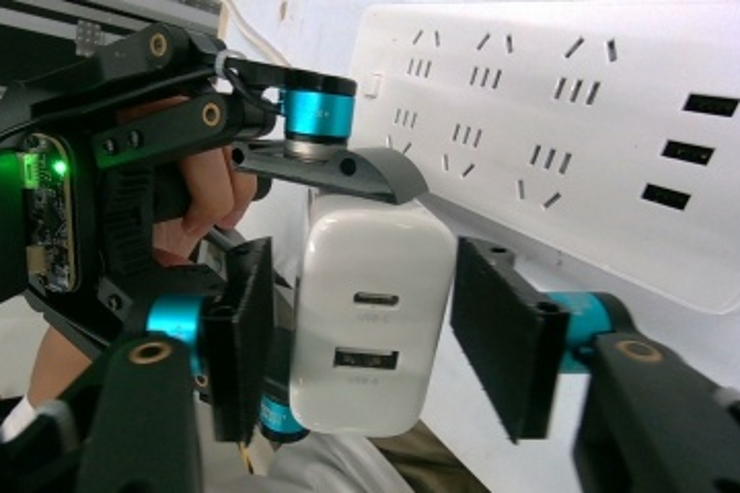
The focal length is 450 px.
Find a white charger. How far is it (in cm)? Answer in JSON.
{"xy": [377, 270], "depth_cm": 6.5}
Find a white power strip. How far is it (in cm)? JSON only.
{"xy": [564, 109], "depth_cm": 16.4}
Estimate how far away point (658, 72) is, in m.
0.139
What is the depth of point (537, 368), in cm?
8.6
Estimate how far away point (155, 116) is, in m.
0.091
